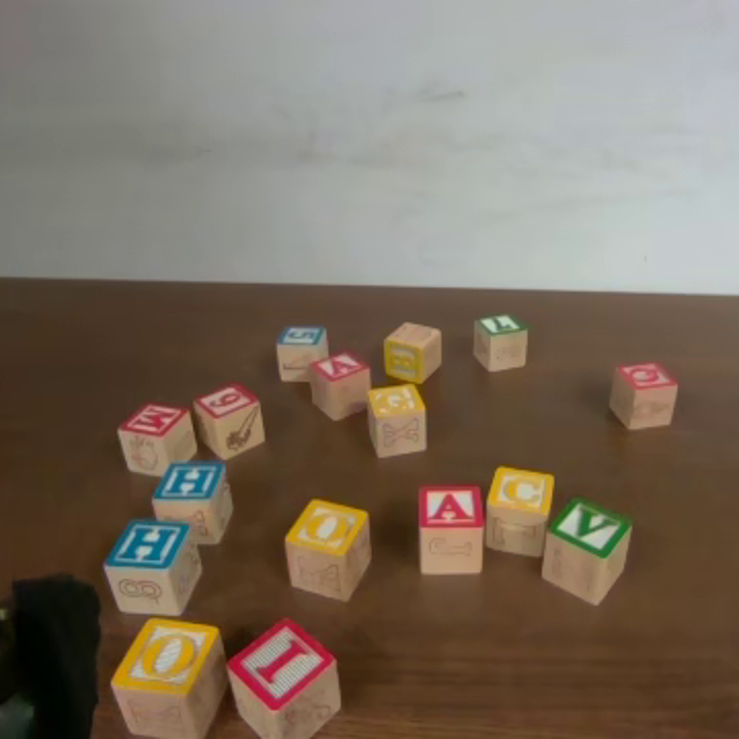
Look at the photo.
Operator: what's the side-to-side gap from the fingers to the cube at column 150, row 565
Robot: Maybe 4.6 in left.
Operator: How far must the arm move sideways so the gripper is aligned with the yellow corner block at column 169, row 649?
Robot: 3.8 in left, more or less.
Operator: How deep is the cube at column 150, row 565 relative to the fingertips, in the gripper's pointing direction?
Robot: Something like 5.9 in.
Operator: i need the depth for the yellow corner block at column 169, row 649
Robot: Around 10.0 in.
